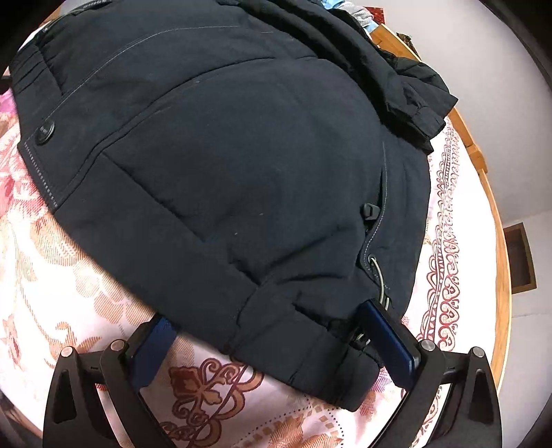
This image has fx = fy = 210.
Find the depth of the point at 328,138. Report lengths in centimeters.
11.6 centimeters
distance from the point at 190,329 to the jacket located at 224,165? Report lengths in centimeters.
8.0 centimeters
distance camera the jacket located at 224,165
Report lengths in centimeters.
9.0 centimeters
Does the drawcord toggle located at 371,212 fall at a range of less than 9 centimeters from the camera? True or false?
false
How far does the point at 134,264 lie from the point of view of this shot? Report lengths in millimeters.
80 millimeters
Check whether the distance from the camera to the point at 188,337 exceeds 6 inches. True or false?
false
